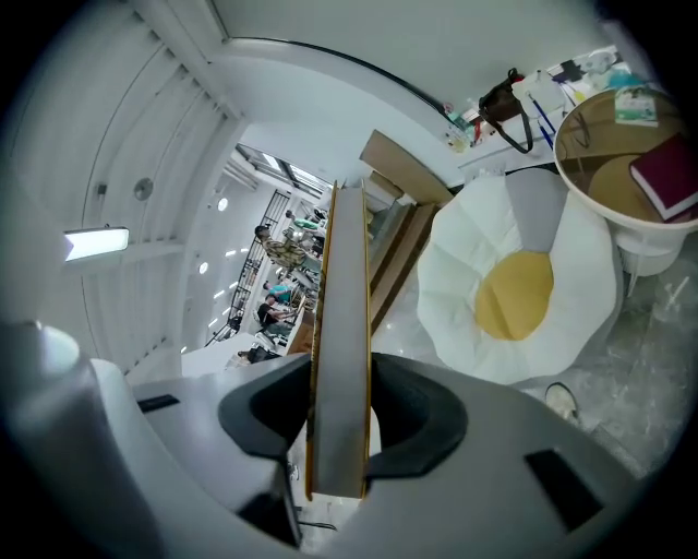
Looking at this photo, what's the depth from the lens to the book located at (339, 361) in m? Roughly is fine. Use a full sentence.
The estimated depth of the book located at (339, 361) from the camera is 0.1 meters.

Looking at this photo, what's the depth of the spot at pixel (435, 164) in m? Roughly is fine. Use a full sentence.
The estimated depth of the spot at pixel (435, 164) from the camera is 1.2 meters.

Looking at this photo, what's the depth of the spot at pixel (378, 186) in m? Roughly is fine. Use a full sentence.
The estimated depth of the spot at pixel (378, 186) from the camera is 2.1 meters.

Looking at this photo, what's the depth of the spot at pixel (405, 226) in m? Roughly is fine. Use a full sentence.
The estimated depth of the spot at pixel (405, 226) from the camera is 2.0 meters.

